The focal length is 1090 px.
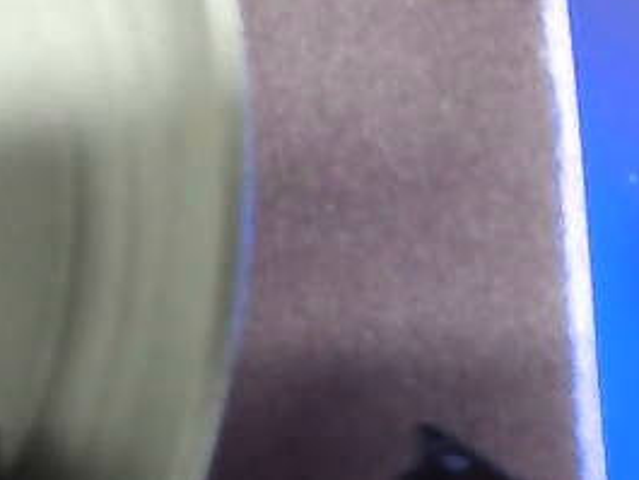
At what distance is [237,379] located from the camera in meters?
0.221

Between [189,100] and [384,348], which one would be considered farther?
[384,348]

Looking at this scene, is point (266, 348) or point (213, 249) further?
point (266, 348)

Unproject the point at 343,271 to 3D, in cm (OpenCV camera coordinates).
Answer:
(0.5, 0.6, 21.9)

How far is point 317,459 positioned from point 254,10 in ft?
0.307

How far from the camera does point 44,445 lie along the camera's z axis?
0.145m

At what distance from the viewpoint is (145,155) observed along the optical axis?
0.464 feet

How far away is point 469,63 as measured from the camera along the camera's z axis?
0.707 ft

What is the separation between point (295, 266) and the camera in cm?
22.2

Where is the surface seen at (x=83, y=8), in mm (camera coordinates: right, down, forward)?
(-33, -32, 150)

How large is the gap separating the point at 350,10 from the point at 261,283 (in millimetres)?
58

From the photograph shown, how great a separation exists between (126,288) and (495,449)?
0.301 feet

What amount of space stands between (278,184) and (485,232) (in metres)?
0.043

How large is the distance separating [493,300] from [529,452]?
0.028m

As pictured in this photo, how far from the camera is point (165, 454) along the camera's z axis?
119 mm

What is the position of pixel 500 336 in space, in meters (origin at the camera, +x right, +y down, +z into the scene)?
(0.033, 0.018, 0.208)

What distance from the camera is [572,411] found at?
202mm

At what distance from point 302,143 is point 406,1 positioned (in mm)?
35

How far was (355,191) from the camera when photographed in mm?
220

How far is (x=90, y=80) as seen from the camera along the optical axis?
15.2 centimetres

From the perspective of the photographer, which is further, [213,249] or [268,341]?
[268,341]
